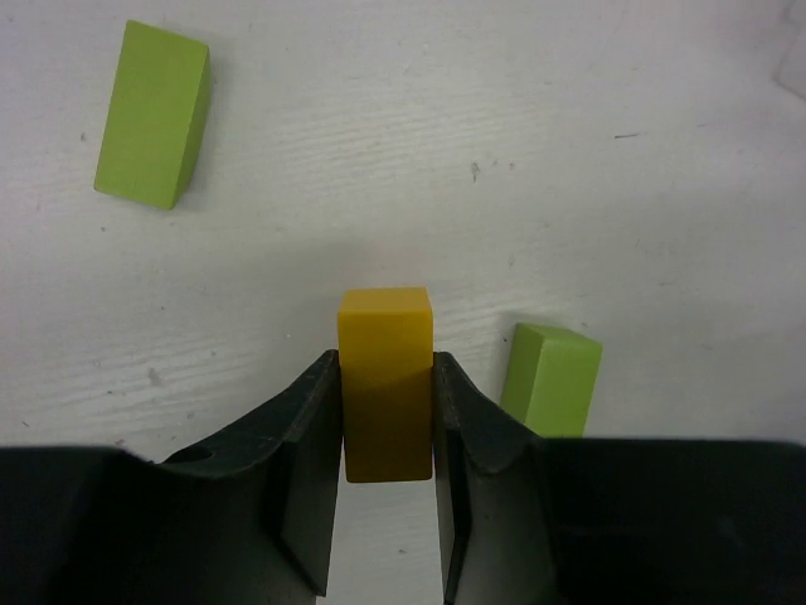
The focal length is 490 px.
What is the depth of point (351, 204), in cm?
18.2
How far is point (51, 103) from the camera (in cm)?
16.2
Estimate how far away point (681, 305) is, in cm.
20.9
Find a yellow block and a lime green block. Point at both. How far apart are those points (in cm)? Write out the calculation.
Yellow block: at (384, 322), depth ~ 12.7 cm
Lime green block: at (160, 93), depth ~ 15.3 cm
Difference in the image plane ~ 10.1 cm
Depth difference = 15.3 - 12.7 = 2.6 cm
Distance = sqrt(difference in the image plane**2 + depth difference**2) = sqrt(10.1**2 + 2.6**2) = 10.4 cm
